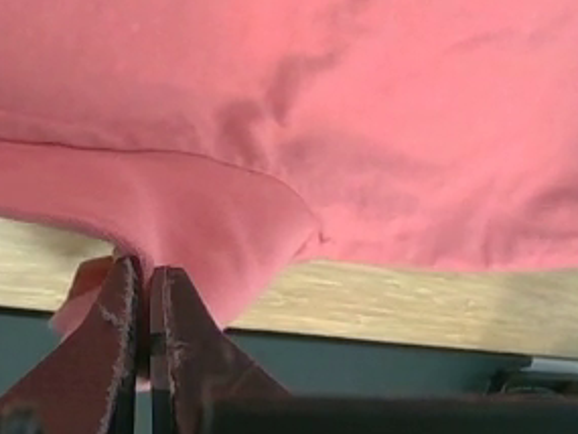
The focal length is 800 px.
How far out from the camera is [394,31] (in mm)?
397

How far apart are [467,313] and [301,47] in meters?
0.243

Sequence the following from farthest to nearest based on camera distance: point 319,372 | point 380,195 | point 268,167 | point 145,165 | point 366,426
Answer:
point 319,372 > point 380,195 > point 268,167 > point 145,165 > point 366,426

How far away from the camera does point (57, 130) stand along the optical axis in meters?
0.296

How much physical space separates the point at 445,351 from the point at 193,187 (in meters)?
0.259

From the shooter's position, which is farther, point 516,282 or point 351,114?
point 516,282

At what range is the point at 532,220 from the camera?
0.527 meters

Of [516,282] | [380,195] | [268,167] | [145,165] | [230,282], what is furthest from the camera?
[516,282]

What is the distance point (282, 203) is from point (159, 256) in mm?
79

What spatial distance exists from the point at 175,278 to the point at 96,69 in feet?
0.618

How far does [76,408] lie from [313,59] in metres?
0.306

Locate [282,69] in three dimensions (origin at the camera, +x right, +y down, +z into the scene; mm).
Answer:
(-3, -66, 360)

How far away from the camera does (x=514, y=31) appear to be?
0.455 meters

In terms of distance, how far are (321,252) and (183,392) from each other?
330mm

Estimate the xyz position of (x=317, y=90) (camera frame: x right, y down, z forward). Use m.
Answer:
(0.013, -0.060, 0.378)

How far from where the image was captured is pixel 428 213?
46.1cm

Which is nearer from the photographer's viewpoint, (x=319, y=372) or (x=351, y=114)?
(x=351, y=114)

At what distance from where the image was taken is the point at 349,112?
1.299ft

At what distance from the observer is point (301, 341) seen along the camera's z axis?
17.18 inches

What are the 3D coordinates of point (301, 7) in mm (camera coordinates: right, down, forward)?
(5, -93, 353)

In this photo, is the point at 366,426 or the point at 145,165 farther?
the point at 145,165

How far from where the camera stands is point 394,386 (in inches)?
19.93

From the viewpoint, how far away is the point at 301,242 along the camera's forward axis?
0.390m
